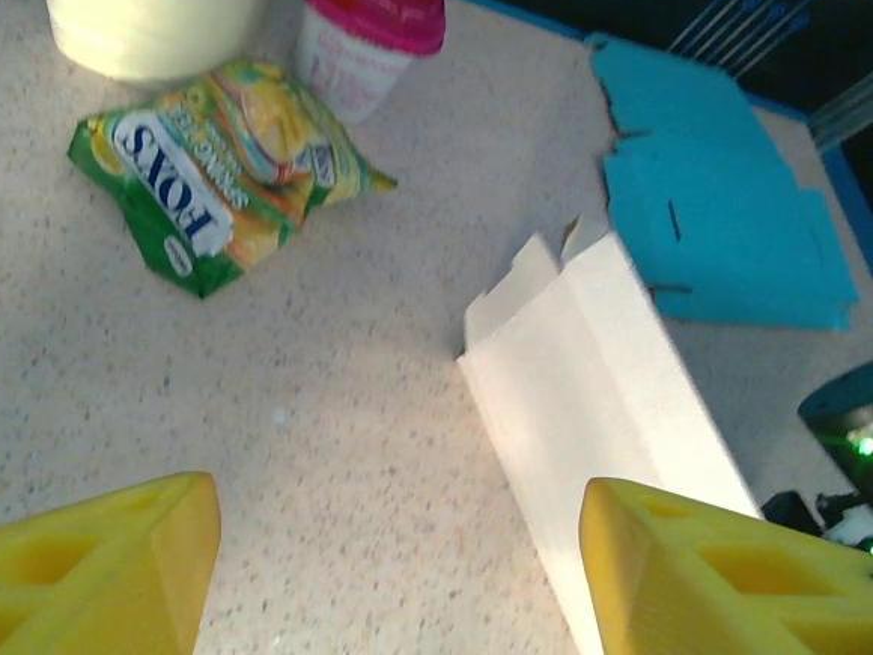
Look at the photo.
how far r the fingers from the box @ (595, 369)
Around 190 mm to the box @ (595, 369).
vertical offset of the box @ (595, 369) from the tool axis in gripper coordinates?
It's 76 mm down.
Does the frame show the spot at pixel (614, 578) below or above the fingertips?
The spot at pixel (614, 578) appears below the fingertips in the frame.
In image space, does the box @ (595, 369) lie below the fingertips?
No.
